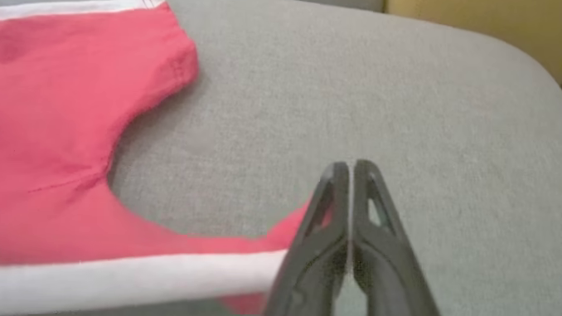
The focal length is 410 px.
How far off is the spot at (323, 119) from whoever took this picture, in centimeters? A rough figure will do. Its depth is about 30 centimeters.
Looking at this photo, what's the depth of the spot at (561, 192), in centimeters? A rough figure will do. The spot at (561, 192) sits about 29 centimeters away.
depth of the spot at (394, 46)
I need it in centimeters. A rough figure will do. Maybe 38 centimeters.
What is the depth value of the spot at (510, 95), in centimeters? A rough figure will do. It's about 35 centimeters away.
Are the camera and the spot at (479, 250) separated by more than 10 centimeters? Yes.
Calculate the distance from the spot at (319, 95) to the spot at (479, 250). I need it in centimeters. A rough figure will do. roughly 16 centimeters
